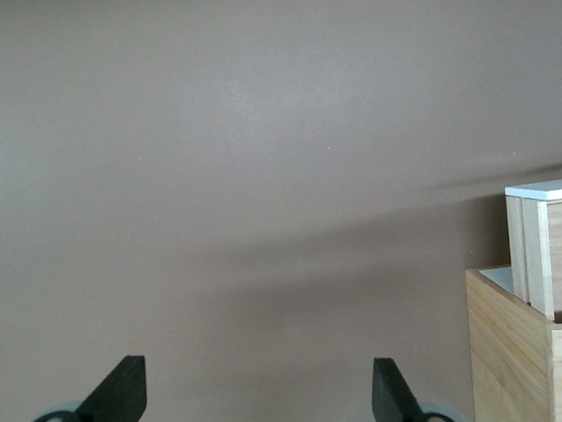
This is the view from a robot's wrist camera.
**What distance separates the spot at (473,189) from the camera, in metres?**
0.543 m

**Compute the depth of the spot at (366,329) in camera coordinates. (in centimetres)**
58.2 cm

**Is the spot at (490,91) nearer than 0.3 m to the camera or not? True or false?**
false

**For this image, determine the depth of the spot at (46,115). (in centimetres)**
56.1 cm

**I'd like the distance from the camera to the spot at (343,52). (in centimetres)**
52.5 cm

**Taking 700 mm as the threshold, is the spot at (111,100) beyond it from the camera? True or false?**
false

